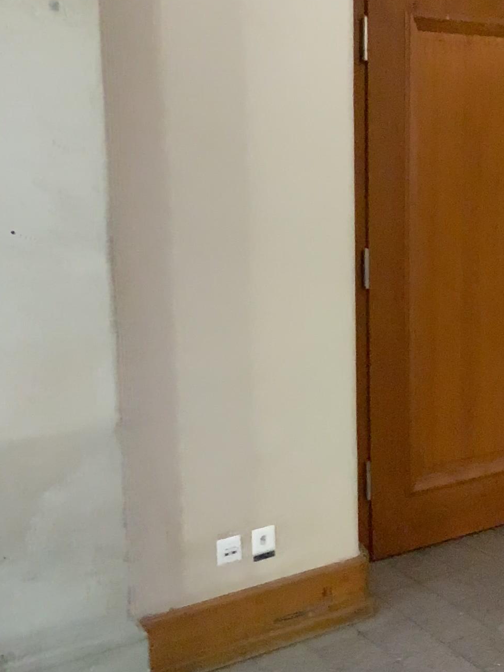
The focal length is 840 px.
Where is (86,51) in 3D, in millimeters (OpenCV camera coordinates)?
(-455, -780, 2290)

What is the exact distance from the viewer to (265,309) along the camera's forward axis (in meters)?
2.76

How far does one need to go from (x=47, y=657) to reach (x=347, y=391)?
1261 millimetres

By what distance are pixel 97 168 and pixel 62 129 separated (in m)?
0.18

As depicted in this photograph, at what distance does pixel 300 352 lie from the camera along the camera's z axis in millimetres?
2835

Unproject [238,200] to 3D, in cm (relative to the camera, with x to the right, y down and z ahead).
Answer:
(-4, -43, 266)

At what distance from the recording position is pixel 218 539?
2.80m

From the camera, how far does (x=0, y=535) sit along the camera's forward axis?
2.34 m

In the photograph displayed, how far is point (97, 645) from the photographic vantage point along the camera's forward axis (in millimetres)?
2496

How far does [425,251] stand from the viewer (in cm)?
341

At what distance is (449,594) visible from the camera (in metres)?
3.19

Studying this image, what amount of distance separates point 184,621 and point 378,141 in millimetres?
1887

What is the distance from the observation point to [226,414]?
9.02 feet

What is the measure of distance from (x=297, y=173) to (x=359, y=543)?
1.36m

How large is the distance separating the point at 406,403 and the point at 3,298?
1.82 metres

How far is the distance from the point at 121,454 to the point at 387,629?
117 cm

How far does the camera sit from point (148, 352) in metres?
2.60

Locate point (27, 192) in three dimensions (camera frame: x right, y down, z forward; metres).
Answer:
(-0.59, -0.38, 2.23)
